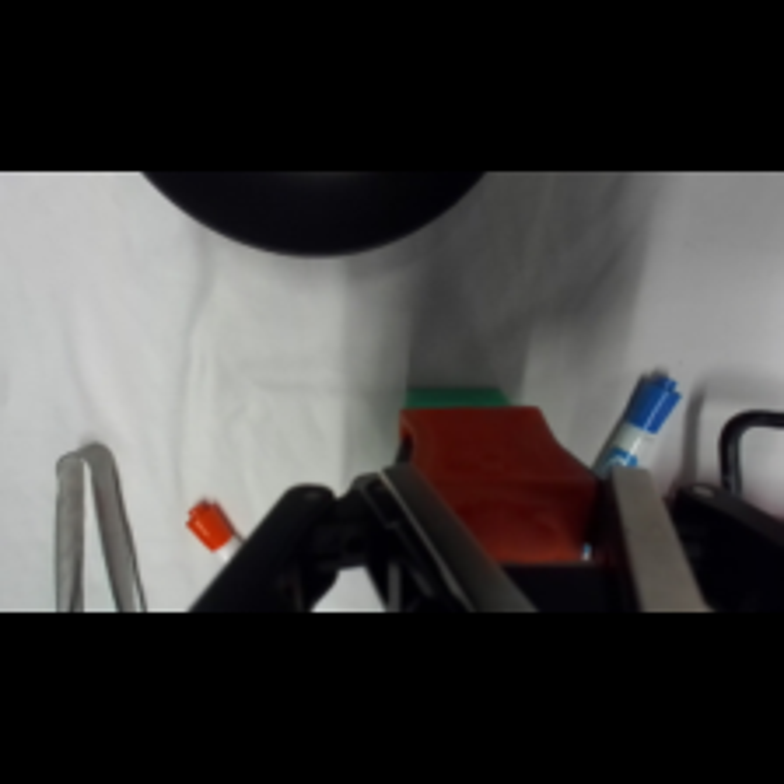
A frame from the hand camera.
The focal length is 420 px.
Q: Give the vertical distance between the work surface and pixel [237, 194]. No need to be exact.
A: Its height is 4 centimetres.
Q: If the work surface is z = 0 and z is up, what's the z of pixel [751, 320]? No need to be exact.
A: It's 0 centimetres up.
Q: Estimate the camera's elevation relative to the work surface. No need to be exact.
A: The camera is at 24 centimetres.
